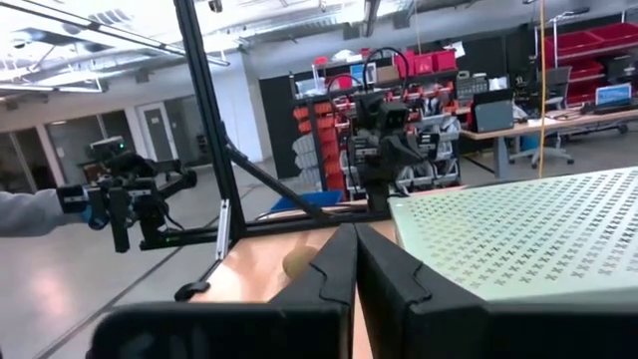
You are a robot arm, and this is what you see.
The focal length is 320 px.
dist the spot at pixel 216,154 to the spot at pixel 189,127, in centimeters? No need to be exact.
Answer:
Around 466cm, point to point.
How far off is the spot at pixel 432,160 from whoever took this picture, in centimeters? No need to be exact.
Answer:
About 65cm from the camera.
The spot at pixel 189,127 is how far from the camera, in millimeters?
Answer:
The depth is 4991mm.
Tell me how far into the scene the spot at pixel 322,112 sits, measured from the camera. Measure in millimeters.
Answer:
2658mm from the camera.
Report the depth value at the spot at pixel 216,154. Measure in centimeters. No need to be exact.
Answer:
About 76cm.
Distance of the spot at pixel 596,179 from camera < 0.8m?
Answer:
Yes.
